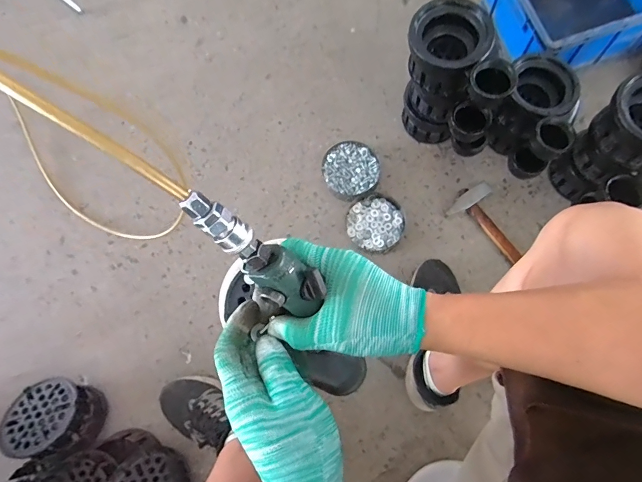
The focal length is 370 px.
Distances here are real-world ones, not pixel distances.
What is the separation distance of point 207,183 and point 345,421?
603 millimetres

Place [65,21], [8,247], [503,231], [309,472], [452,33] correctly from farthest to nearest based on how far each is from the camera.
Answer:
1. [65,21]
2. [8,247]
3. [503,231]
4. [452,33]
5. [309,472]

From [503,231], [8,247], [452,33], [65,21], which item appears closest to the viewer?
[452,33]

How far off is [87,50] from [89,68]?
0.189 feet

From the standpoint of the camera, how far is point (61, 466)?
0.71m

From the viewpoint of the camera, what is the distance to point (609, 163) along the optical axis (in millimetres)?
636

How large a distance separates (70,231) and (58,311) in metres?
0.17

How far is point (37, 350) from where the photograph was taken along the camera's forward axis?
84.5 centimetres

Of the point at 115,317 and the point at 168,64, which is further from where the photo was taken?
the point at 168,64

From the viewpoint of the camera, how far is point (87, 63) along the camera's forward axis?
38.49 inches

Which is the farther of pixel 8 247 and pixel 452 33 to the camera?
pixel 8 247

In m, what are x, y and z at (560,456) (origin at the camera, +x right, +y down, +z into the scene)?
(0.230, 0.207, 0.332)

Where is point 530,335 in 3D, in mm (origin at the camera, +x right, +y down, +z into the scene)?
(162, 73, 269)

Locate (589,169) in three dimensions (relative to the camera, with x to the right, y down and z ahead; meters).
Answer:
(0.535, -0.142, 0.683)

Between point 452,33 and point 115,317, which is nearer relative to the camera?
point 452,33

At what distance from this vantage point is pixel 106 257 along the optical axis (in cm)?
86.5

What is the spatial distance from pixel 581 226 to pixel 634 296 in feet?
0.29

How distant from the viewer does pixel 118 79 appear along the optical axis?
96.7 centimetres

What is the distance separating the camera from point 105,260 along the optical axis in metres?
0.86

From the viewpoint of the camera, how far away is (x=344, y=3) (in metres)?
0.97

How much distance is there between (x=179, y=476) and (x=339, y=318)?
0.63 meters

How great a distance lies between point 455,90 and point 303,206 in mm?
400

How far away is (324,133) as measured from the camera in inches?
35.21
